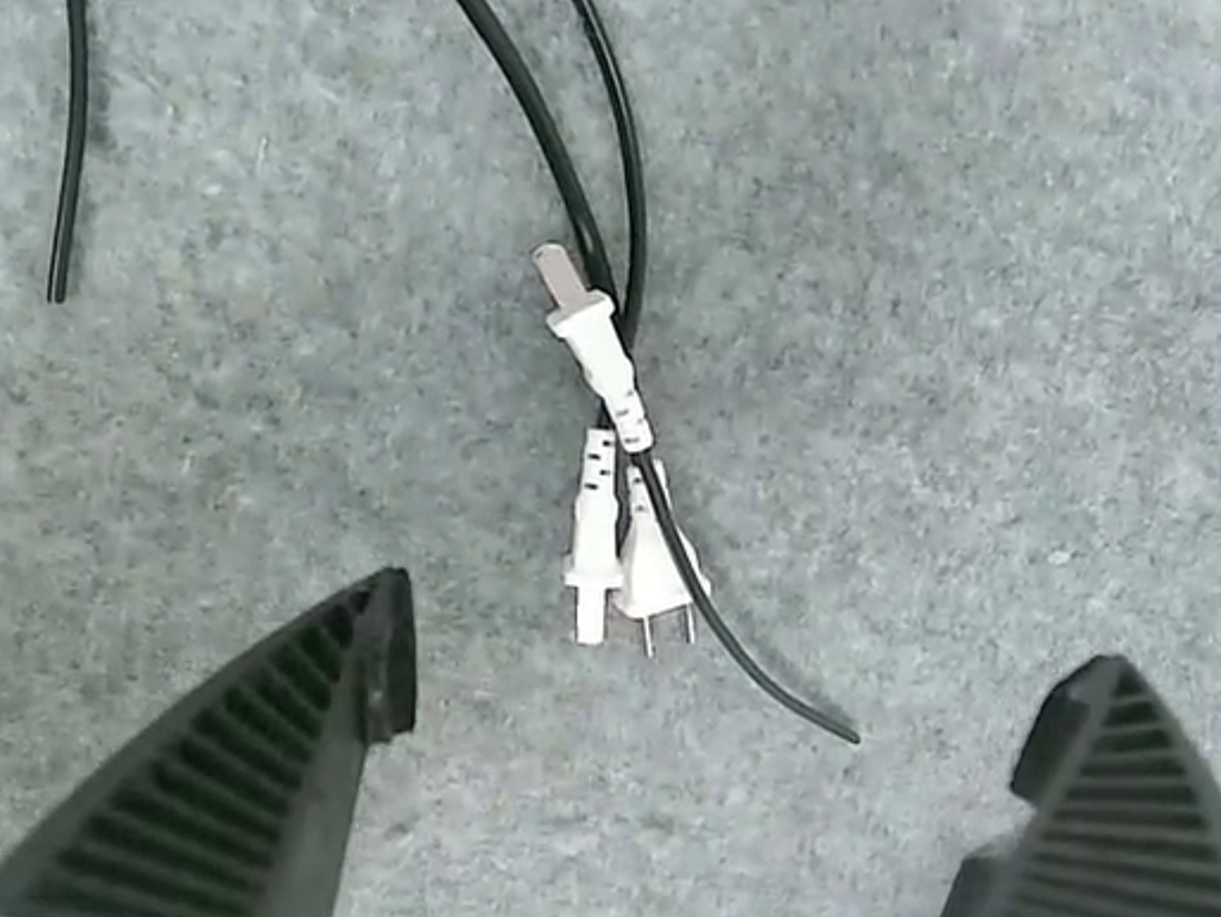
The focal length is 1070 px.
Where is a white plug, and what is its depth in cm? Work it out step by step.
Position in the image: (595, 571)
Edges: (595, 428), (595, 644)
Size in the image = 644 - 428 = 216 px
Actual size: about 5.4 cm
Distance = focal length * actual size / size in the image = 1070 * 5.4 / 216 = 26.8 cm
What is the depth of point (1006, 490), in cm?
31.8
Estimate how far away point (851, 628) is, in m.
0.312
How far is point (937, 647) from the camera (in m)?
0.322
